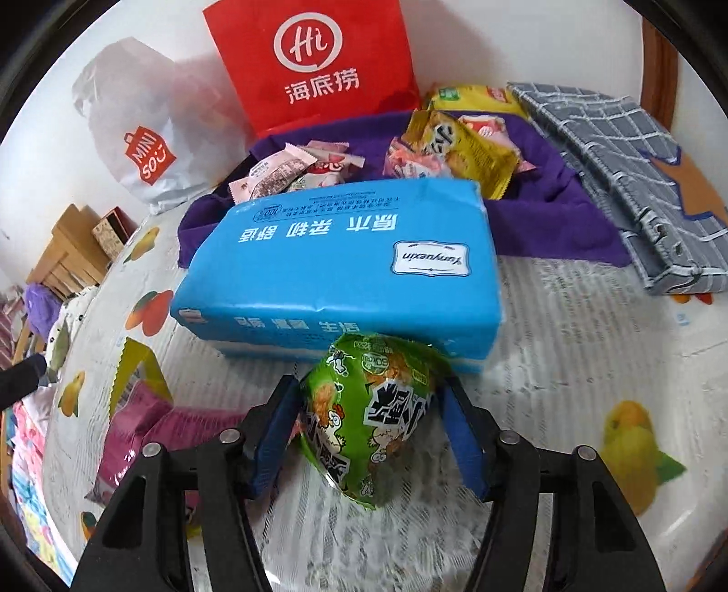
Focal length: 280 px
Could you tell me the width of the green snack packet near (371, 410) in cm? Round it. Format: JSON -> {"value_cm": 4}
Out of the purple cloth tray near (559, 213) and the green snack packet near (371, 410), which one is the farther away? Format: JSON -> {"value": "purple cloth tray"}
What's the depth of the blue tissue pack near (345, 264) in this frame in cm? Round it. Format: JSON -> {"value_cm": 10}
